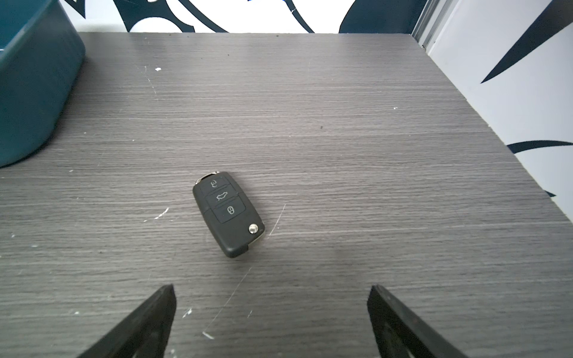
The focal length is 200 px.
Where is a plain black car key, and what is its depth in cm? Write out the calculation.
Position in the image: (231, 218)
Opposite edges: (207, 224), (248, 199)
Apparent size = sqrt((248 - 207)^2 + (224 - 199)^2) = 48 px
Physical size ≈ 3.4 cm
Distance = focal length * physical size / apparent size = 200 * 3.4 / 48 = 14.2 cm
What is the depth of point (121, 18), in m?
0.347
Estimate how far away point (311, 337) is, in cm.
12.3
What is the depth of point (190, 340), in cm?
12.1
